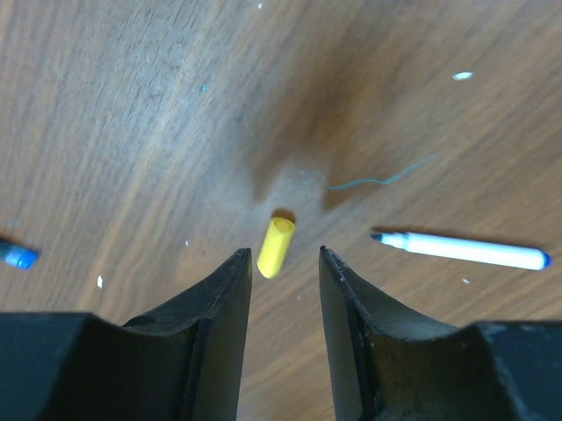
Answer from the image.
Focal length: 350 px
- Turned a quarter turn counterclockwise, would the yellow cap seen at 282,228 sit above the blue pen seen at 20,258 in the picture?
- yes
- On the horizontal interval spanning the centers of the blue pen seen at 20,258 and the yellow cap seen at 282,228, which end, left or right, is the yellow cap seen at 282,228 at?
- right
